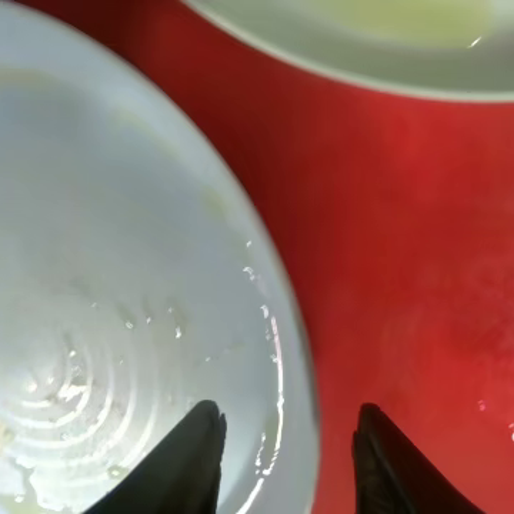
Are my finger tips less than 3 cm off from the white plate @ (64, 301)? (Y/N)
N
